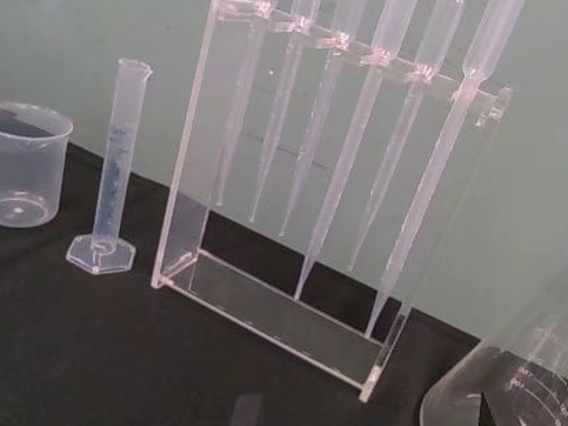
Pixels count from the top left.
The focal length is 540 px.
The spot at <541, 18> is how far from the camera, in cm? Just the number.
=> 53.6
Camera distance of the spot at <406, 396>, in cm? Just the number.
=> 32.5
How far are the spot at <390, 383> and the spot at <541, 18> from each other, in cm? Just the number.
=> 41.9
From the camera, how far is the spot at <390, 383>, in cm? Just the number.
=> 33.2
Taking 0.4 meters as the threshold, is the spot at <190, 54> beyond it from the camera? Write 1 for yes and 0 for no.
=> 1
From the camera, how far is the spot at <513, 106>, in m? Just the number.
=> 0.573
